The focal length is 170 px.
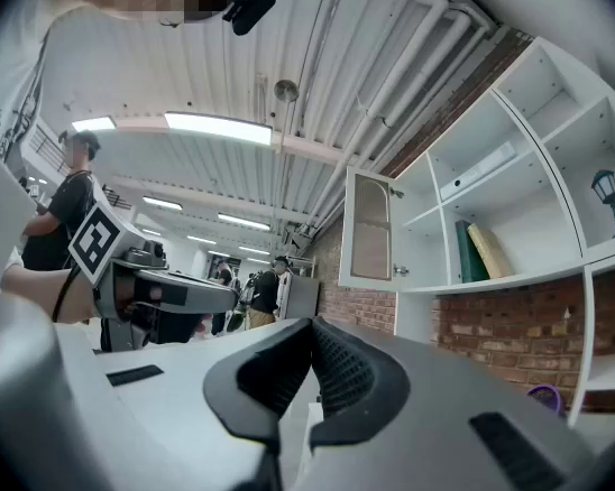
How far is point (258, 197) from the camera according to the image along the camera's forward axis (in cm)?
350.3

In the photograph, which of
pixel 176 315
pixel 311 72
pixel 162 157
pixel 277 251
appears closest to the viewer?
pixel 176 315

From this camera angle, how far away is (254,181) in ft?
9.592

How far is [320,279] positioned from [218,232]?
10.307 ft

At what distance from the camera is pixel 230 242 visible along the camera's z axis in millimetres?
4486

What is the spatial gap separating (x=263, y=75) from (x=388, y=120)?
124.4cm

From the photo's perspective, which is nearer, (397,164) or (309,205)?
(397,164)

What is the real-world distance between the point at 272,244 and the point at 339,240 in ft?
7.945

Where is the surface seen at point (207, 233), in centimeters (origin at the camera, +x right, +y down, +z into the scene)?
(-286.5, -29.8, 443.0)

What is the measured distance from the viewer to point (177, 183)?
3.221 metres

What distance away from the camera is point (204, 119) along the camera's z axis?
129.1cm

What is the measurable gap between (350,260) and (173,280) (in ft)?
2.278

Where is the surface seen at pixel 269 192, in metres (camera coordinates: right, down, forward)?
(-0.752, -1.052, 3.213)

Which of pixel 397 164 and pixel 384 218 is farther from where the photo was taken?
pixel 397 164

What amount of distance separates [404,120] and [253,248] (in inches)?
168.04

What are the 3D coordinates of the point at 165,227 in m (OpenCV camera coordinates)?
(-4.387, -0.488, 4.341)

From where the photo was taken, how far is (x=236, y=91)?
1284 mm

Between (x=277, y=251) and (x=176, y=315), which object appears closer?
(x=176, y=315)

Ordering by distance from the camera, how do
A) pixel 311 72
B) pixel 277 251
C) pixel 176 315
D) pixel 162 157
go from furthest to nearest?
pixel 277 251
pixel 162 157
pixel 311 72
pixel 176 315

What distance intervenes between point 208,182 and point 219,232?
66.32 inches

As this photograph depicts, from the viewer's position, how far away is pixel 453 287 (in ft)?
1.519

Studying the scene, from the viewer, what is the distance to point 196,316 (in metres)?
0.163

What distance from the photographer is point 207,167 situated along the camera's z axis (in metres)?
2.631
